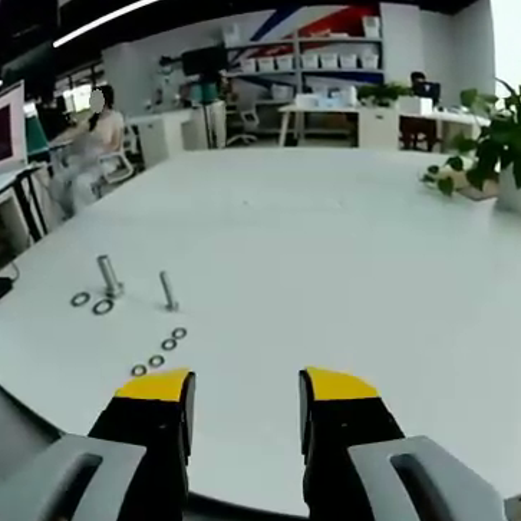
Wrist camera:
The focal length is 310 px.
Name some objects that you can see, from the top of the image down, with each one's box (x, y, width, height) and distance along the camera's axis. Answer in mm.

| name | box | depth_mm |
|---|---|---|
| white storage bin | [362, 16, 18, 23] | 3925 |
| white storage bin | [360, 50, 19, 20] | 4206 |
| white storage bin | [320, 52, 19, 17] | 4478 |
| white storage bin | [276, 55, 18, 15] | 4744 |
| green potted plant | [357, 82, 55, 26] | 2900 |
| office chair | [225, 108, 35, 38] | 4952 |
| metal bolt | [98, 255, 25, 44] | 435 |

